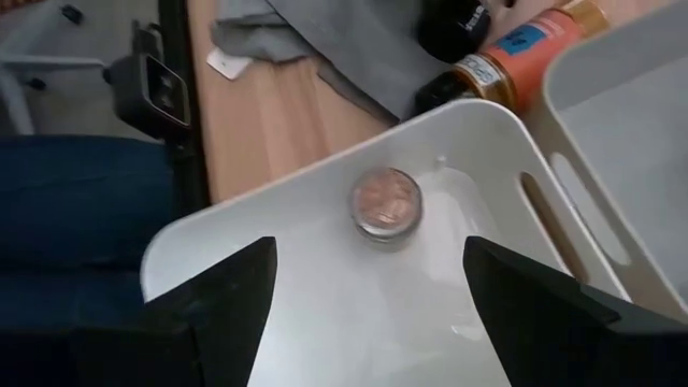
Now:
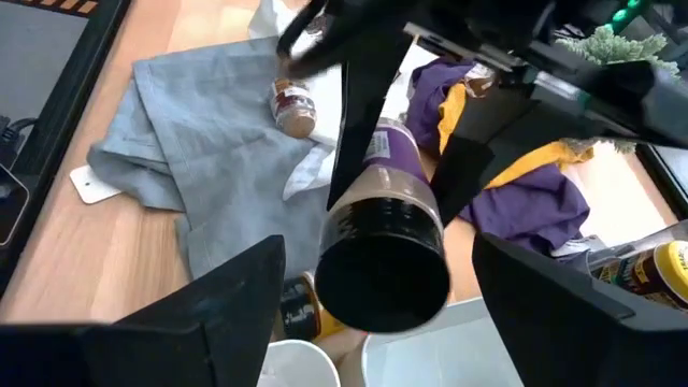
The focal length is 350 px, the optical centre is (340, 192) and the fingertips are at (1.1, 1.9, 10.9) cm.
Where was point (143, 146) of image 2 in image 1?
[250, 3]
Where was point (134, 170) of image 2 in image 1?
[253, 32]
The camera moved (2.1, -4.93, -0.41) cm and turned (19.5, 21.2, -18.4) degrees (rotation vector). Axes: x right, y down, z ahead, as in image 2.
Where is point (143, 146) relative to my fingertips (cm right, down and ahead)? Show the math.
In image 1: (250, 3)
Lens distortion: small
Without the rotation = (250, 3) rotated by (-19.5, -21.2, 18.4) degrees = (167, 83)
Parallax in y = 83 - 146 = -63 px
Pixels from centre = 83 - 192 = -109 px
Depth = (focal length * move down - pixels from centre * move ahead) / parallax = (350 * (-4.93) - (-109) * (-0.41)) / (-63) = (-1725.5 - 44.69) / (-63) = -1770.19 / (-63) = 28.1 cm
Right of the camera ~ -16.0 cm
Down from the camera ~ -3.7 cm
Offset = (right, down, depth) - fingertips = (-16.0, -3.7, 28.1) - (1.1, 1.9, 10.9) = (-17.1, -5.6, 17.2) cm
Would closing now pinch that exact spot? no
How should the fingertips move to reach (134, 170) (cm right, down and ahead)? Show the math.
In image 1: (253, 32)
Lens distortion: small
Without the rotation = (253, 32) rotated by (-19.5, -21.2, 18.4) degrees = (157, 107)
Parallax in y = 107 - 170 = -63 px
Pixels from centre = 107 - 192 = -85 px
Depth = (focal length * move down - pixels from centre * move ahead) / parallax = (350 * (-4.93) - (-85) * (-0.41)) / (-63) = (-1725.5 - 34.85) / (-63) = -1760.35 / (-63) = 27.9 cm
Right of the camera ~ -16.6 cm
Down from the camera ~ -1.8 cm
Offset = (right, down, depth) - fingertips = (-16.6, -1.8, 27.9) - (1.1, 1.9, 10.9) = (-17.7, -3.7, 17.0) cm
Would closing now pinch that exact spot? no
